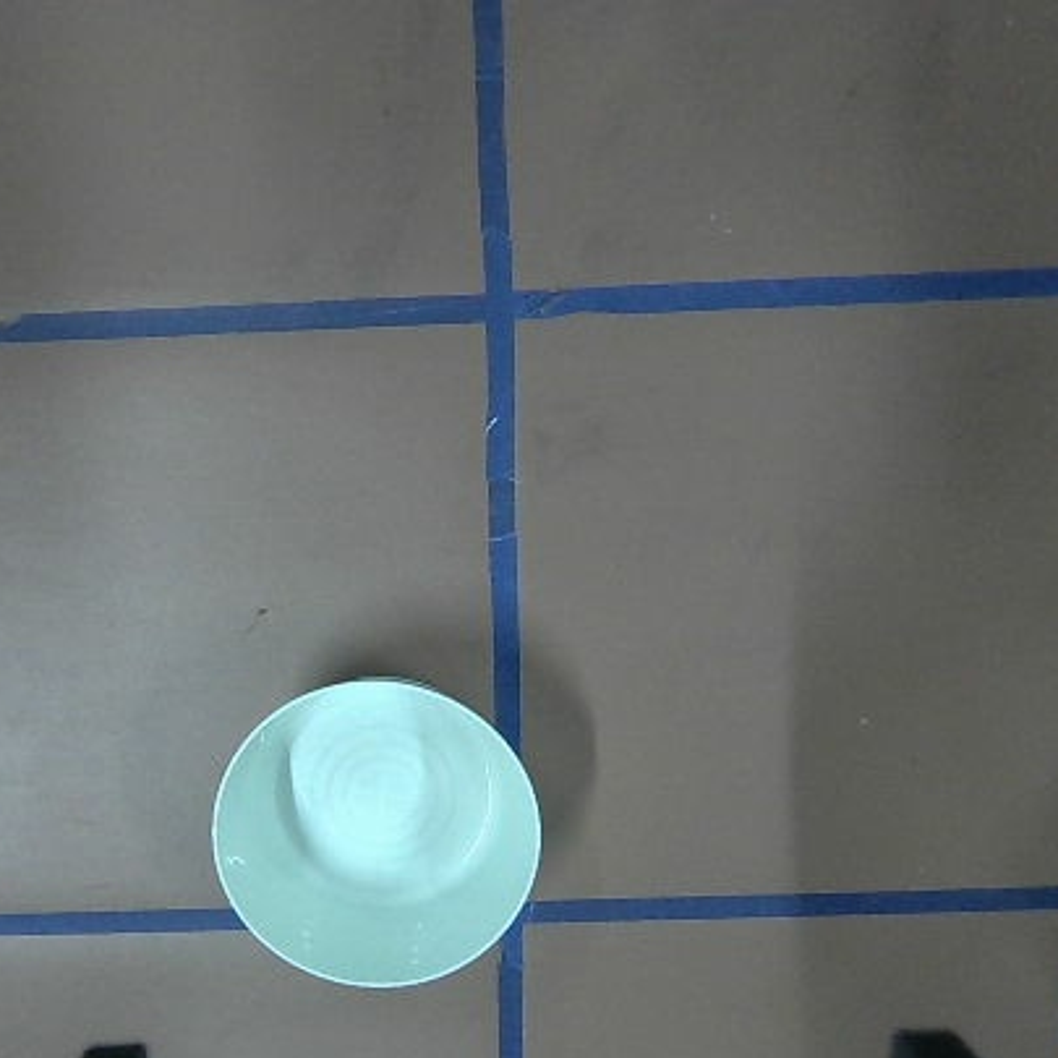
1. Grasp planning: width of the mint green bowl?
It measures about 120 mm.
